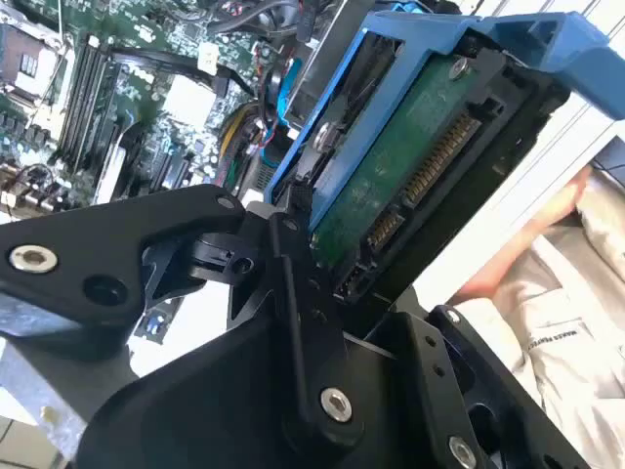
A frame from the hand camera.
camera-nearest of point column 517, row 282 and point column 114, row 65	point column 114, row 65
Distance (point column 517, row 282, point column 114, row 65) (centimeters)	70.2
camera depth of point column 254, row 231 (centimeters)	11.0
